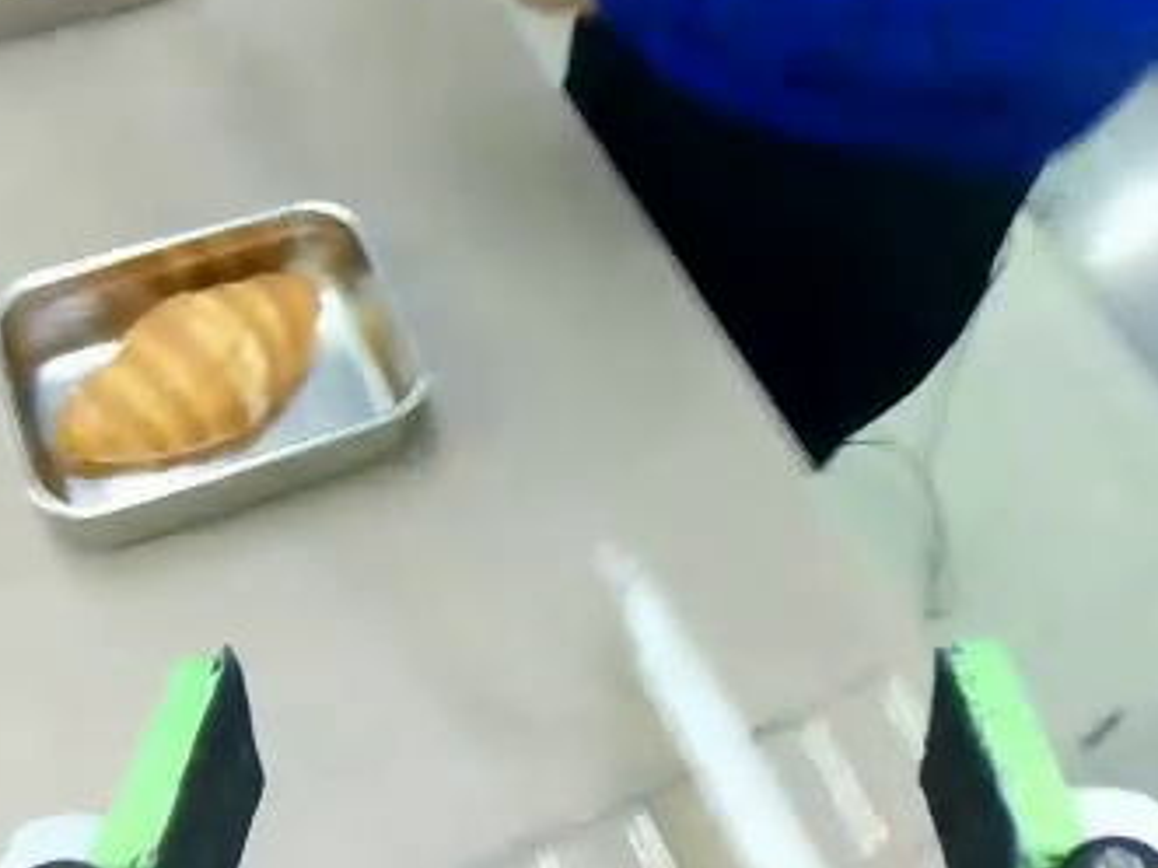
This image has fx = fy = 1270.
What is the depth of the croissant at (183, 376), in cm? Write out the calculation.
Physical size ≈ 12.4 cm
Edge pixels: (59, 412), (312, 340)
Size in the image = sqrt((312 - 59)^2 + (412 - 340)^2) = 263 px
Distance from the camera = focal length * physical size / size in the image = 1270 * 12.4 / 263 = 59.9 cm
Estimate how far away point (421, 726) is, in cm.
51.5
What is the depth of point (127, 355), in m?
0.56
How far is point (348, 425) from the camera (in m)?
0.59
